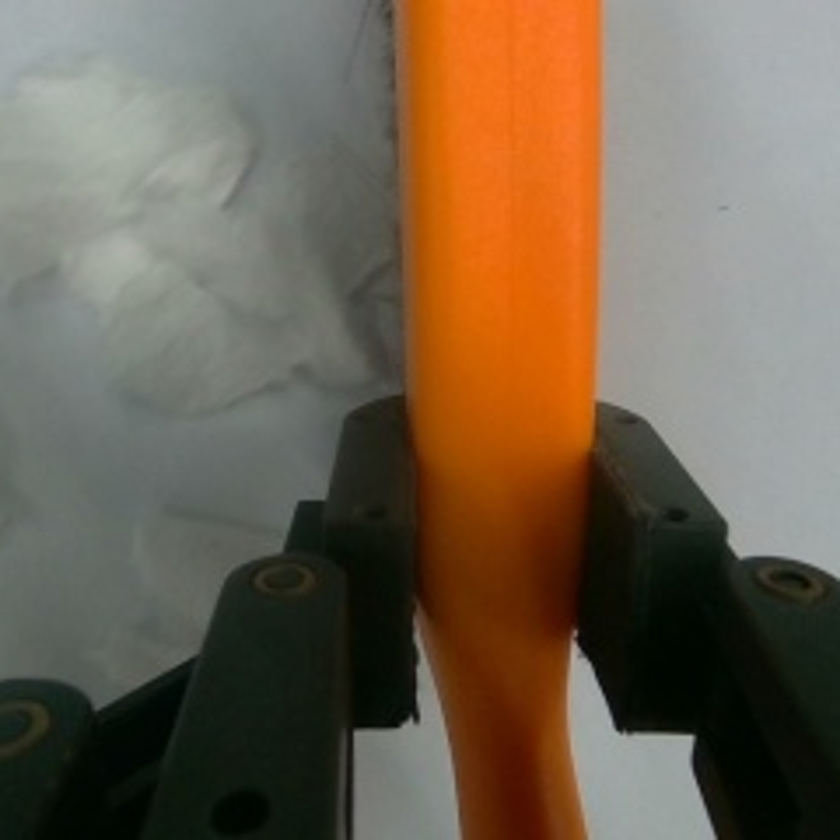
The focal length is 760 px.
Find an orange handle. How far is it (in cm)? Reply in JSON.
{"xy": [498, 57], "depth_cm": 7.8}
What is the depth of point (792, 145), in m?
0.172
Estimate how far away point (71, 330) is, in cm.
14.1
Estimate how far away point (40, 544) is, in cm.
14.3
